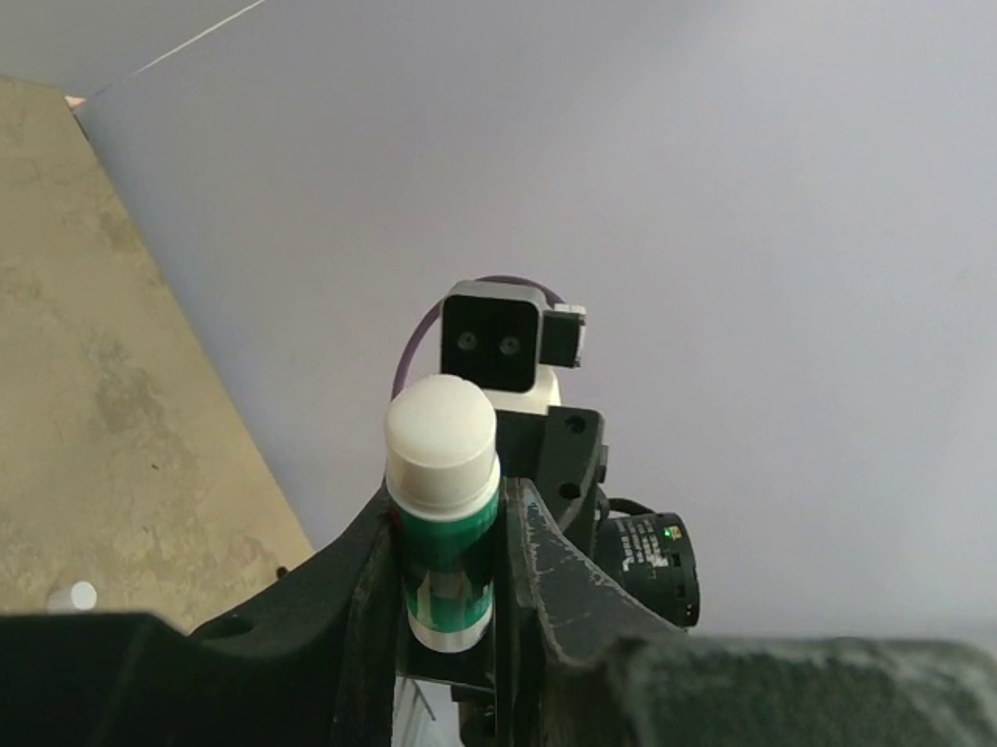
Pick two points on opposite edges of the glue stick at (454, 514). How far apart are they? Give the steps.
True span: about 1.7 cm
Opposite edges: (394, 514), (496, 514)
Span in pixels = 496 - 394 = 102 px
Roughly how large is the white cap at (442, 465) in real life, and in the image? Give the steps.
True span: about 2.3 cm
Opposite edges: (442, 375), (442, 517)
Span in pixels = 517 - 375 = 142 px
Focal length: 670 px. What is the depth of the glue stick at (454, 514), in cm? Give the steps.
Distance from the camera = focal length * true span / span in pixels = 670 * 1.7 / 102 = 11.2 cm
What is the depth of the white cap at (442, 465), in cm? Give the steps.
Distance from the camera = focal length * true span / span in pixels = 670 * 2.3 / 142 = 10.9 cm
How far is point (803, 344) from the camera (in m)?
0.700
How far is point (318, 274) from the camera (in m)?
0.729
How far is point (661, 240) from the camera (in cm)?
68.9
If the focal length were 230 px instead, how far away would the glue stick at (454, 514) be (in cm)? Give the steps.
Distance from the camera = focal length * true span / span in pixels = 230 * 1.7 / 102 = 3.8 cm
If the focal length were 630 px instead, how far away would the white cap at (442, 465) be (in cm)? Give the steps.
Distance from the camera = focal length * true span / span in pixels = 630 * 2.3 / 142 = 10.2 cm
